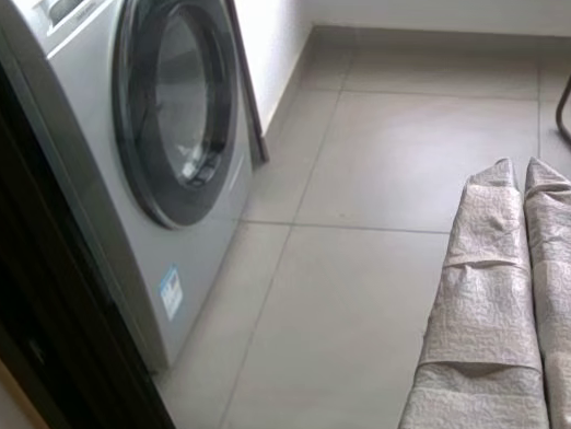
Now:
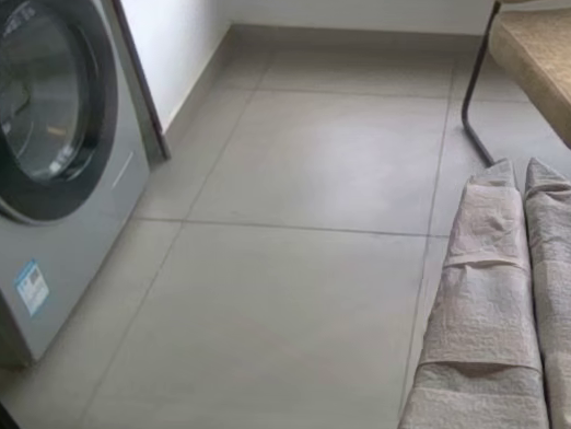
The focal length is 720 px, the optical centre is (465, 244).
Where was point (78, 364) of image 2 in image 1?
[208, 370]
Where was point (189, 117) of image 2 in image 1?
[282, 119]
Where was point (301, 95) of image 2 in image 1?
[390, 97]
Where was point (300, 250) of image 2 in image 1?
[414, 253]
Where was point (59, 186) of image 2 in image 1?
[196, 190]
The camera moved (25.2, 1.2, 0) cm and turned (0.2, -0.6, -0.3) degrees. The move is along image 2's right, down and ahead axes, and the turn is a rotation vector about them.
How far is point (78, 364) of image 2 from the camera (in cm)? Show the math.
Match in image 1: (208, 370)
Lens distortion: small
With the camera's turn undone = (208, 370) rotated by (-0.2, 0.6, 0.3) degrees = (216, 371)
Disparity in x = 216 - 78 = 138 px
Pixels from centre = 216 - 465 = -249 px
Depth = (focal length * move right - pixels from centre * move ahead) / disparity = (720 * 25.2 - (-249) * 0) / 138 = (18144 - 0) / 138 = 18144 / 138 = 131.5 cm
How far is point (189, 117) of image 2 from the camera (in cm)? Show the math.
Match in image 1: (282, 119)
Lens distortion: small
With the camera's turn undone = (282, 119) rotated by (-0.2, 0.6, 0.3) degrees = (291, 121)
Disparity in x = 291 - 189 = 102 px
Pixels from centre = 291 - 465 = -174 px
Depth = (focal length * move right - pixels from centre * move ahead) / disparity = (720 * 25.2 - (-174) * 0) / 102 = (18144 - 0) / 102 = 18144 / 102 = 177.9 cm
